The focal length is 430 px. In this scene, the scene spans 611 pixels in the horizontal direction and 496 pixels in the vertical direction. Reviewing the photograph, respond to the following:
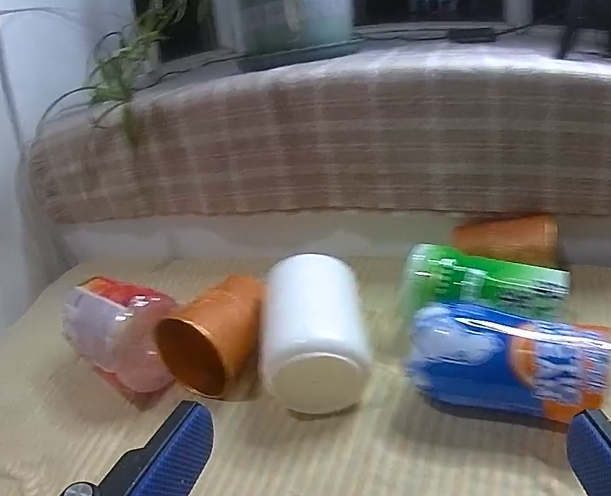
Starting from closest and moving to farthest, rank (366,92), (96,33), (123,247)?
(366,92)
(123,247)
(96,33)

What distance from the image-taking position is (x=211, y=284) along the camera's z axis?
0.448 meters

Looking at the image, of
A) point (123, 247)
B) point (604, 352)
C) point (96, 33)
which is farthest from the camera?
point (96, 33)

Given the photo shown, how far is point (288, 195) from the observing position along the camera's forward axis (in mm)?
416

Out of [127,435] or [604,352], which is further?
[127,435]

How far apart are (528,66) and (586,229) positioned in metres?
0.160

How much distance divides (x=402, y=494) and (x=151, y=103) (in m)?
0.412

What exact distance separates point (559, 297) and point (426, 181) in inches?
6.21

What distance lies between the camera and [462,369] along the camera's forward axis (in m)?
0.227

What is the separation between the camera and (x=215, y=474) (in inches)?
9.55

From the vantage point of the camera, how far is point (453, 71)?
308mm

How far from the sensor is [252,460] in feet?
0.814

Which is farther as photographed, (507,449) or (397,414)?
(397,414)

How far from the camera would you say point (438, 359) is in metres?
0.235

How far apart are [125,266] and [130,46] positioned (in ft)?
0.885

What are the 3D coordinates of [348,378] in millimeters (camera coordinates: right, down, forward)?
(25, 81, 257)

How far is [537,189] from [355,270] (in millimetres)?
188

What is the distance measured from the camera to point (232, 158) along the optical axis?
413 millimetres

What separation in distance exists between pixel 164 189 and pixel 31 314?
23.7 cm

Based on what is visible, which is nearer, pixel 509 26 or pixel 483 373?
pixel 483 373

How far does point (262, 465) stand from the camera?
24.4 cm

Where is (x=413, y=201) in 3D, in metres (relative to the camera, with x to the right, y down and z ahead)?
(0.096, -0.043, 0.377)

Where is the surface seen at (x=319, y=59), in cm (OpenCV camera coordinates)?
(0.8, -20.0, 42.6)
